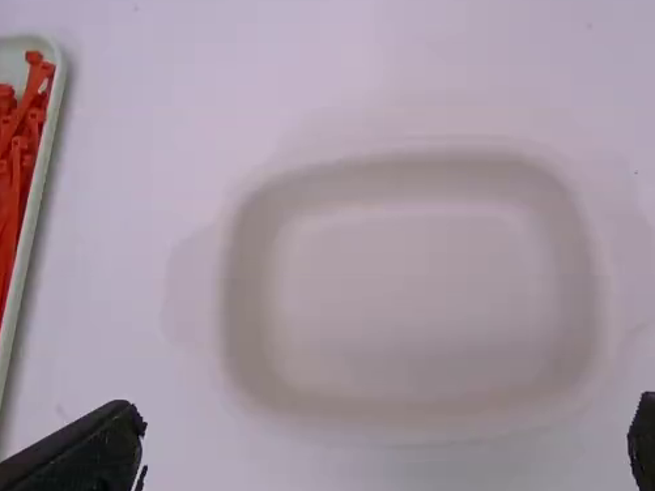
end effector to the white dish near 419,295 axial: 0.166 m
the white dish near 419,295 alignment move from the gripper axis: Right 0.017 m, down 0.075 m
